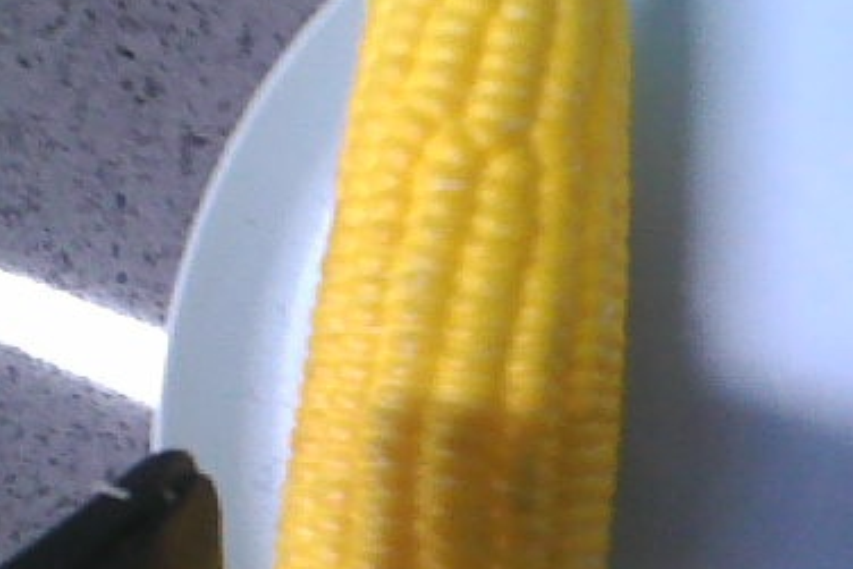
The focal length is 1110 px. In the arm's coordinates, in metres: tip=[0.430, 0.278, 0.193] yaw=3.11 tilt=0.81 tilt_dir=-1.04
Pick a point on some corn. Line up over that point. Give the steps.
Corn: at (454, 449)
Spot straight below the gripper: (793, 534)
Offset right in the picture ≈ -0.030 m
Offset up in the picture ≈ 0.011 m
Picture right, in the arm's axes = (cos(yaw), sin(yaw)) = (cos(3.11), sin(3.11)) = (-1.000, 0.032)
Picture up, in the arm's axes = (-sin(yaw), cos(yaw)) = (-0.032, -1.000)
Move = offset right × picture right + offset up × picture up = -0.030 × (-1.000, 0.032) + 0.011 × (-0.032, -1.000) = (0.030, -0.012) m
Target = tip + move = (0.430, 0.278) + (0.030, -0.012) = (0.460, 0.266) m
Distance to move = √(0.030² + (-0.012)²) = 0.032 m
Lined up before the move (within 0.02 m)? 0.032 ≥ 0.02, so no
